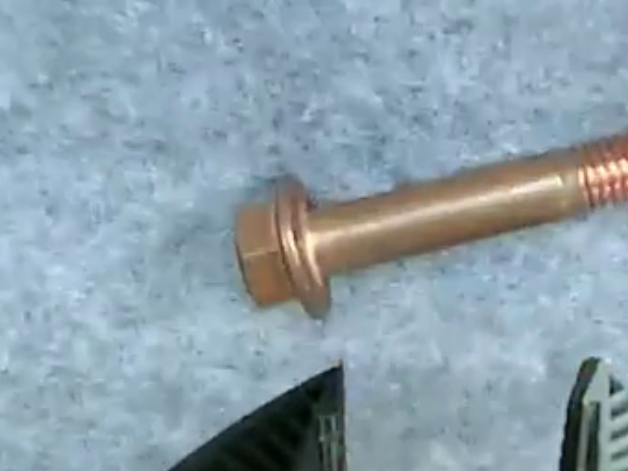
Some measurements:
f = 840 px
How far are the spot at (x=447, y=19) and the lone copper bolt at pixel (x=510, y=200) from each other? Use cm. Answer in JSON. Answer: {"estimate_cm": 2.6}
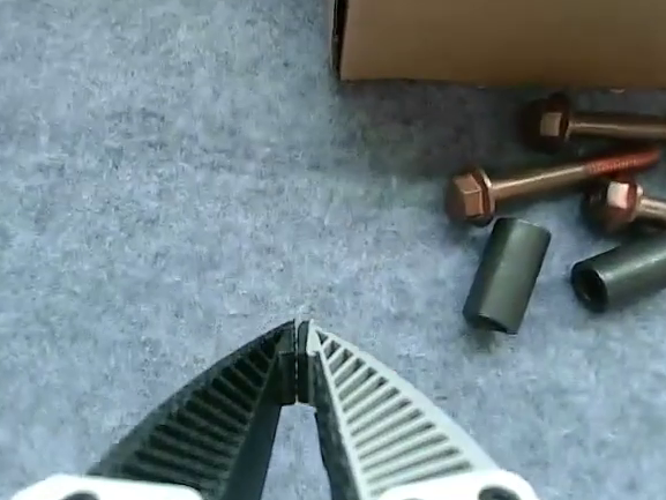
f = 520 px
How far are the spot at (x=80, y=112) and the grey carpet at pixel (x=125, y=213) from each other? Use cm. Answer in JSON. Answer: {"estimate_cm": 3.7}
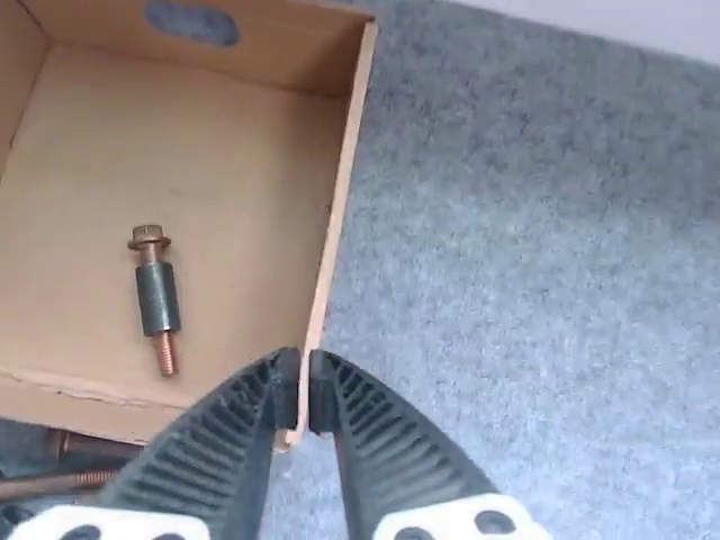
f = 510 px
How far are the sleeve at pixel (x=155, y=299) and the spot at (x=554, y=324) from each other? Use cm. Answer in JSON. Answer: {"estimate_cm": 20.7}
